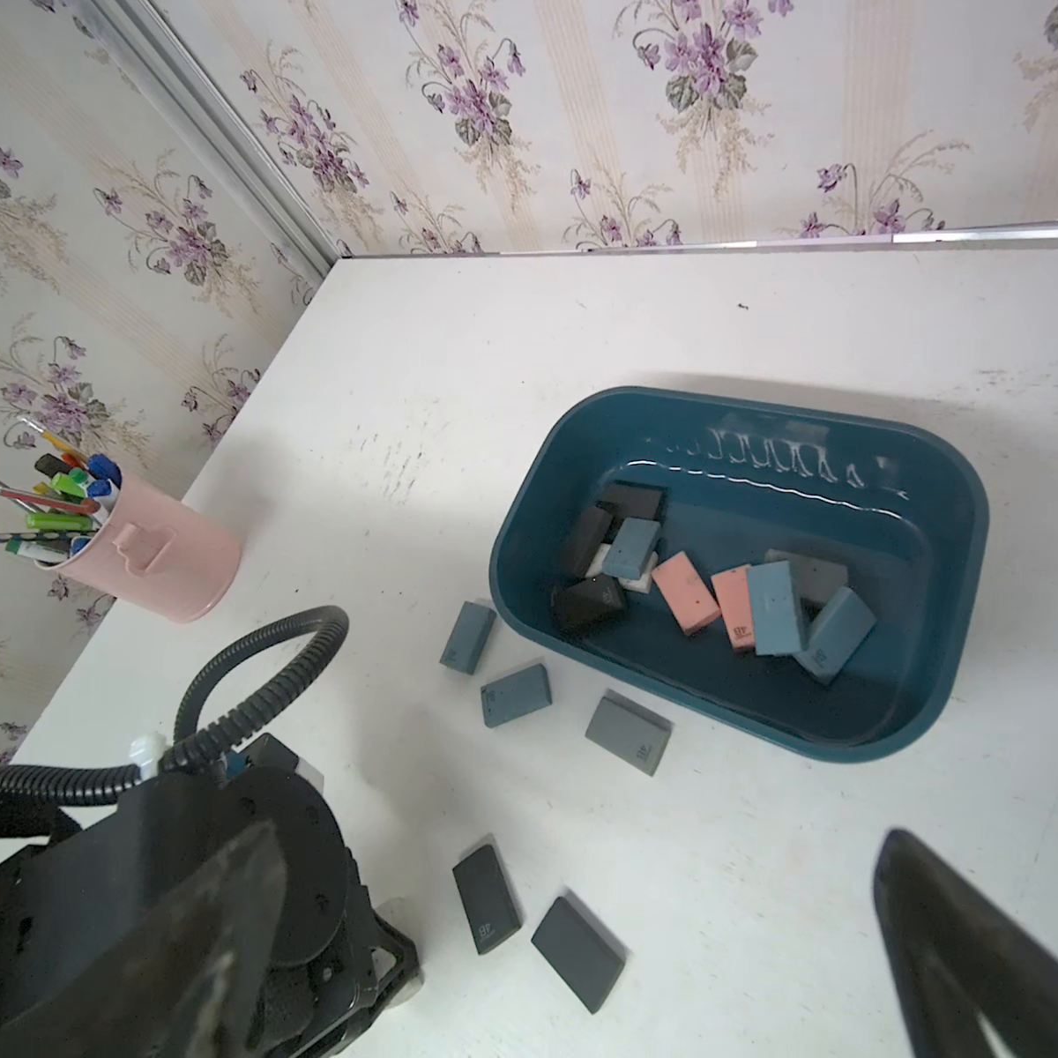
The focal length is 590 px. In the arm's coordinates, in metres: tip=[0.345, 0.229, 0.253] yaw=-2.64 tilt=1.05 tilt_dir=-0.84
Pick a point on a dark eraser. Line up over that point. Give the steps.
Dark eraser: at (574, 949)
Going straight down, the gripper lands at: (753, 899)
Offset right in the image ≈ -0.091 m
Offset up in the image ≈ -0.021 m
Image right, in the arm's axes = (cos(yaw), sin(yaw)) = (cos(-2.64), sin(-2.64)) = (-0.877, -0.481)
Image up, in the arm's axes = (-sin(yaw), cos(yaw)) = (0.481, -0.877)
Move = offset right × image right + offset up × image up = -0.091 × (-0.877, -0.481) + (-0.021) × (0.481, -0.877) = (0.070, 0.062) m
Target = tip + move = (0.345, 0.229) + (0.070, 0.062) = (0.415, 0.291) m
Length of the move = √(0.070² + 0.062²) = 0.094 m
Lined up before moving (within 0.02 m)? 0.094 ≥ 0.02, so no
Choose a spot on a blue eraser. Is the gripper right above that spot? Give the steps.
Blue eraser: at (780, 619)
Going straight down, the gripper lands at: (753, 899)
Offset right in the image ≈ 0.037 m
Offset up in the image ≈ 0.117 m
Image right, in the arm's axes = (cos(yaw), sin(yaw)) = (cos(-2.64), sin(-2.64)) = (-0.877, -0.481)
Image up, in the arm's axes = (-sin(yaw), cos(yaw)) = (0.481, -0.877)
Move = offset right × image right + offset up × image up = 0.037 × (-0.877, -0.481) + 0.117 × (0.481, -0.877) = (0.024, -0.120) m
Target = tip + move = (0.345, 0.229) + (0.024, -0.120) = (0.369, 0.109) m
Length of the move = √(0.024² + (-0.120)²) = 0.122 m
Lined up (within 0.02 m)? 0.122 ≥ 0.02, so no
